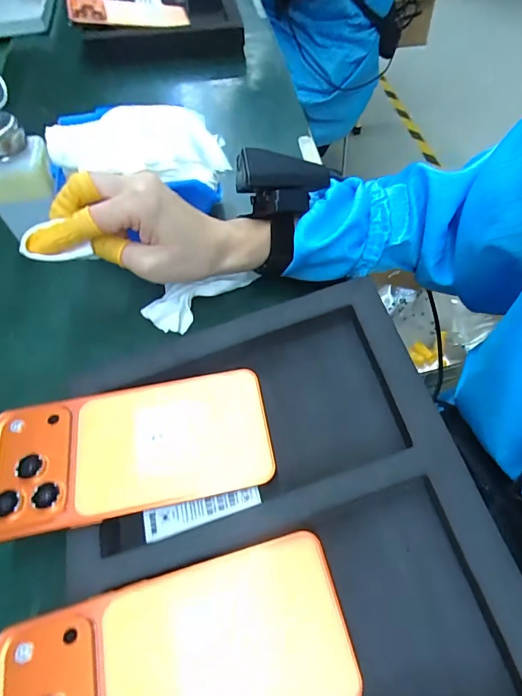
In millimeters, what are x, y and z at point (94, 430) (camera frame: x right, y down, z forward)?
(-100, 50, 251)

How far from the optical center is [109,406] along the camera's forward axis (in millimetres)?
259

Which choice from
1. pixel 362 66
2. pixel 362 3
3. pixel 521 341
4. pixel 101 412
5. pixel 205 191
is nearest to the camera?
pixel 521 341

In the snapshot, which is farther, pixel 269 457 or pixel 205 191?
pixel 205 191

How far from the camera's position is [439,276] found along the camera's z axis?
12.51 inches

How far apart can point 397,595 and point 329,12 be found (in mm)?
1009

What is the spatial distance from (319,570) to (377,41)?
3.522 ft

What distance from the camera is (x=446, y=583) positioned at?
0.192 m

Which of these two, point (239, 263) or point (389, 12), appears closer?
point (239, 263)

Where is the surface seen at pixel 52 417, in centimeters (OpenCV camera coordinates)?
(-12.6, 4.3, 25.5)

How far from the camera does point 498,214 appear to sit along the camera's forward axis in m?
0.250

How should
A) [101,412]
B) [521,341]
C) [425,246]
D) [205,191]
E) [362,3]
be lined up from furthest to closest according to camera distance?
[362,3], [205,191], [425,246], [101,412], [521,341]

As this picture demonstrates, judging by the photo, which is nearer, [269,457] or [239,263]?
[269,457]

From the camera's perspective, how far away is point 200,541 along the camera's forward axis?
21.7cm

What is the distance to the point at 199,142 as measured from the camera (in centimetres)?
36.3

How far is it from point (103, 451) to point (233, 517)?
87 mm

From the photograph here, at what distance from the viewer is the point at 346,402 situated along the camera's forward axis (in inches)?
10.14

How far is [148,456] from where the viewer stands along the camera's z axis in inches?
9.57

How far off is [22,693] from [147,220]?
0.259m

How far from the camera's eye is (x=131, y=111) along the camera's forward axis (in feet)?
1.202

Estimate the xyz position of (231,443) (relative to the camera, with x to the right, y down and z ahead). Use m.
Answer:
(-0.017, 0.059, 0.247)

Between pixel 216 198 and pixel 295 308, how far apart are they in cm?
14.9

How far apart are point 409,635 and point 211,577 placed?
0.333 feet
